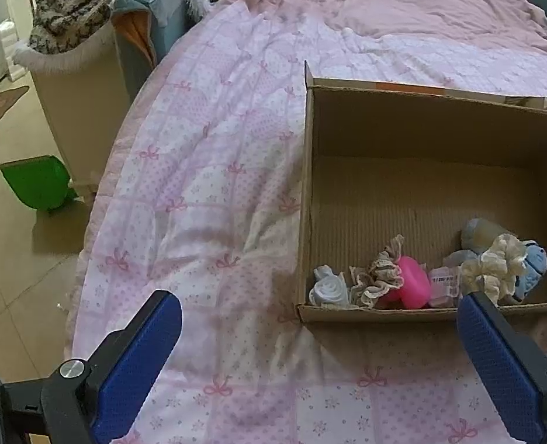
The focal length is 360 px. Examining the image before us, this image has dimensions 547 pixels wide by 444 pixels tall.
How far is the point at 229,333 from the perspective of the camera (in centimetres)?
29.6

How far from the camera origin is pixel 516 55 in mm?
797

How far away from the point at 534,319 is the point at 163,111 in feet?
1.622

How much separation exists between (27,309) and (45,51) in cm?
69.9

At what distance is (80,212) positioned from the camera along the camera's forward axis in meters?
1.096

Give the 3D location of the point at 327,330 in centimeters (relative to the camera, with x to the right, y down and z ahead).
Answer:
(4.5, 9.4, 29.9)

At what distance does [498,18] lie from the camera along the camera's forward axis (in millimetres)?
995

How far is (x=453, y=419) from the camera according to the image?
231mm

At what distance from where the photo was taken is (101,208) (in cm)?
37.9

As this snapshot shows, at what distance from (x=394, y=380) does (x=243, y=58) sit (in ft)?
1.876

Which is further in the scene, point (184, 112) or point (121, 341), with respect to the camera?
point (184, 112)

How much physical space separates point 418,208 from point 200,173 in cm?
25.0

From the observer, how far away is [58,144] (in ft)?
2.932

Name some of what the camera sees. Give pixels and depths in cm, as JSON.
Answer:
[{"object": "open cardboard box", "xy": [440, 121], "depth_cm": 30.5}, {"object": "green dustpan", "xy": [37, 183], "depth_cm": 96.9}, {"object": "pink patterned quilt", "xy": [218, 203], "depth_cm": 39.4}, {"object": "blue fish plush", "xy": [530, 270], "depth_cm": 26.0}, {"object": "beige frilly scrunchie", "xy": [378, 270], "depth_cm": 27.7}, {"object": "cream scrunchie", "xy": [498, 264], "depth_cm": 24.7}]

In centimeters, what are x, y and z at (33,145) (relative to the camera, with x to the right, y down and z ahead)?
(-119.6, -33.6, 145.5)

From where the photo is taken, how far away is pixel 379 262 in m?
0.280

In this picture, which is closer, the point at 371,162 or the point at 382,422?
the point at 382,422
